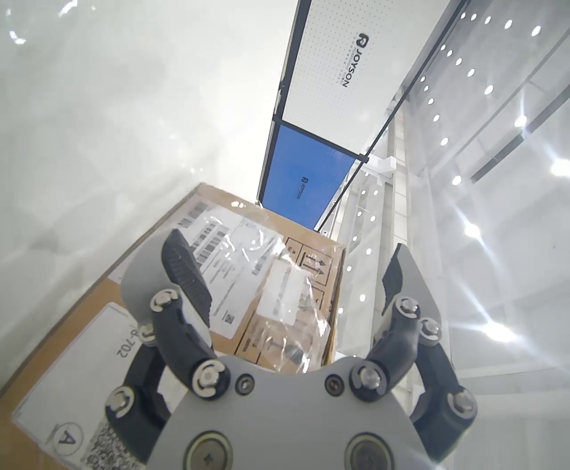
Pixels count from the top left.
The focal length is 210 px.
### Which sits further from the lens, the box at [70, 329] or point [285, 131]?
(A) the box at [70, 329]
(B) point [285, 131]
B

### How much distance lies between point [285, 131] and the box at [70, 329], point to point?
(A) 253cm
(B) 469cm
A

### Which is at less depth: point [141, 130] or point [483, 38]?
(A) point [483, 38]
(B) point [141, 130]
B

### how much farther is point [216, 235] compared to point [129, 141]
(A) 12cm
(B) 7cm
B

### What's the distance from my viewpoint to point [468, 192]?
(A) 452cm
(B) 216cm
A

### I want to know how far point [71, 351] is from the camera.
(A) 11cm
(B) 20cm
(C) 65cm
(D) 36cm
A

